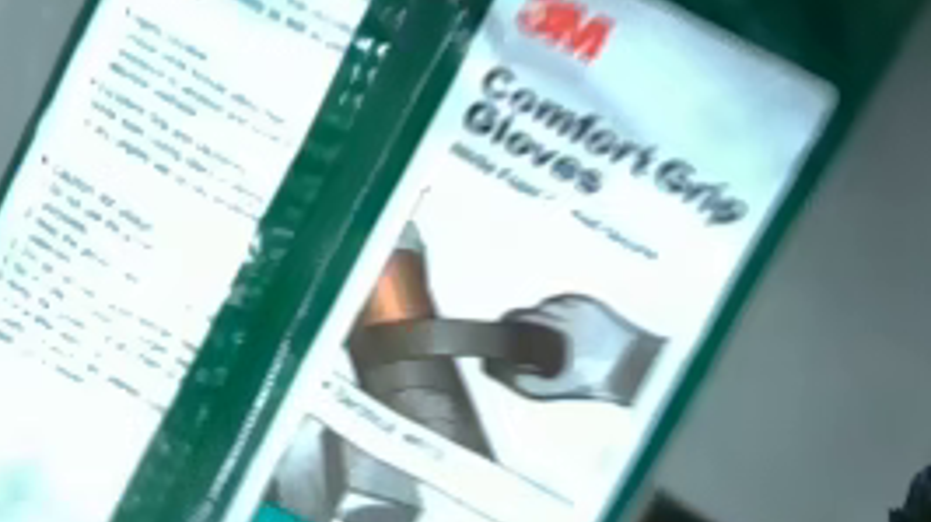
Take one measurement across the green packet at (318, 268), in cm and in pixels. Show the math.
Actual size: about 13.2 cm
Opposite edges: (33, 132), (662, 433)
Size in the image = sqrt((662 - 33)^2 + (433 - 132)^2) = 697 px
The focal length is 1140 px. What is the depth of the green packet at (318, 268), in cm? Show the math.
Distance = focal length * actual size / size in the image = 1140 * 13.2 / 697 = 21.6 cm
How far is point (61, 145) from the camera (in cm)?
22.4
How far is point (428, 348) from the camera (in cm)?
20.9
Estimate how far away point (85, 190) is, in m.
0.222
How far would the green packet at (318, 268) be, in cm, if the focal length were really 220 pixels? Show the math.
Distance = focal length * actual size / size in the image = 220 * 13.2 / 697 = 4.2 cm
